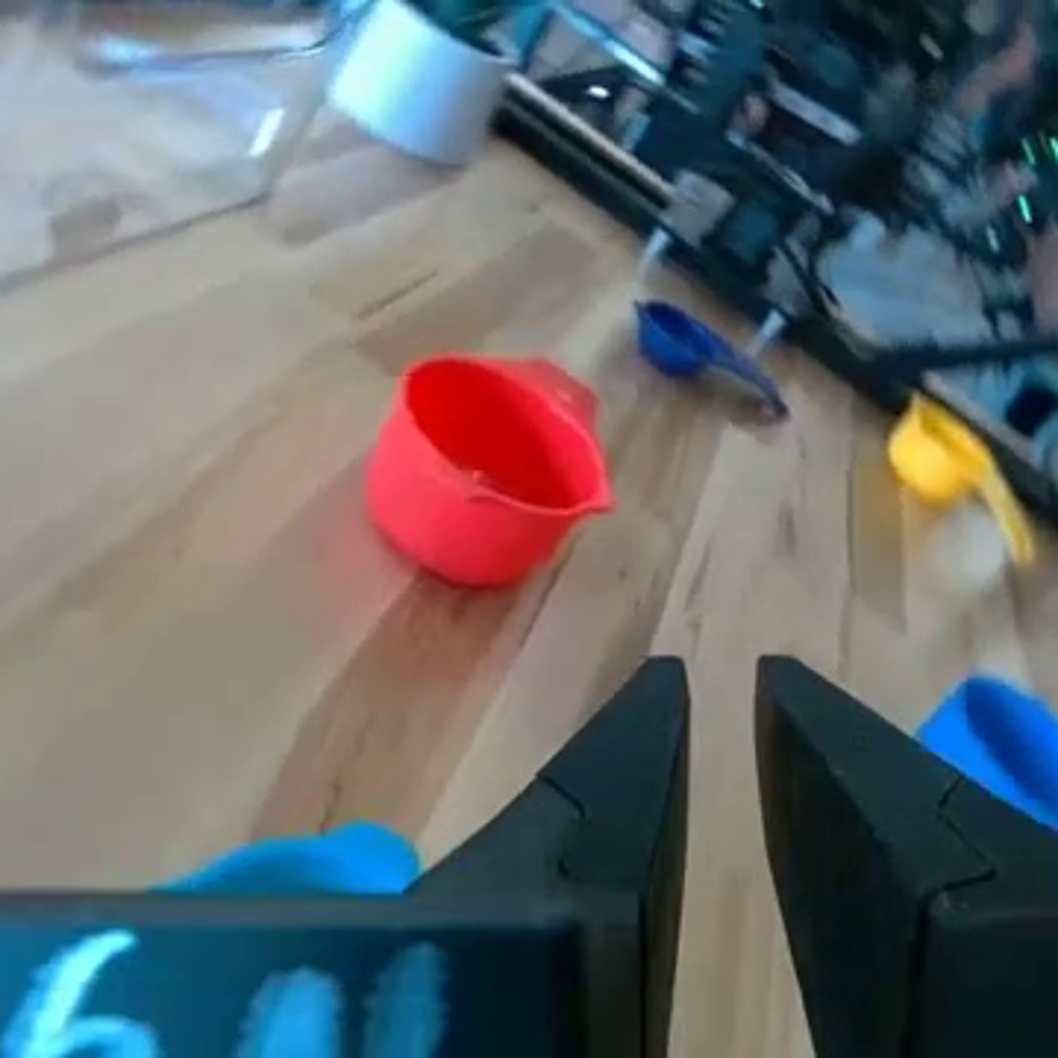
Prompt: From this vantage point, how far off is the blue cup at pixel (354, 862) (centimeters)? Reply in plain English.
Response: 20.3 centimetres, roughly.

Prompt: Is the red cup at pixel (515, 415)'s width under 5 centimetres? (yes/no)
Response: No

Prompt: which one is more distant the yellow measuring cup at pixel (936, 451) or the red cup at pixel (515, 415)
Reply in plain English.
Response: It's the yellow measuring cup.

Prompt: Not the pixel distance, the real one: how far is the yellow measuring cup at pixel (936, 451) from the blue cup at pixel (354, 862) (centimeters)? Reply in plain English.
Response: Approximately 53.3 centimetres.

